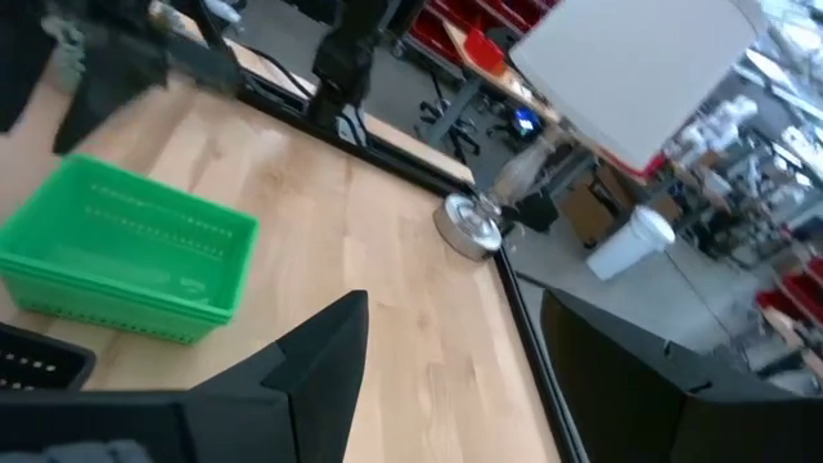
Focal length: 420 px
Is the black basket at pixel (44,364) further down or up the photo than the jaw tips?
Down

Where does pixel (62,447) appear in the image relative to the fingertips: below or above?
Below

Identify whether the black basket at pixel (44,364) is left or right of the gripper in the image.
Left

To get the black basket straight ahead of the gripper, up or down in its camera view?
Down

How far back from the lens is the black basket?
242mm

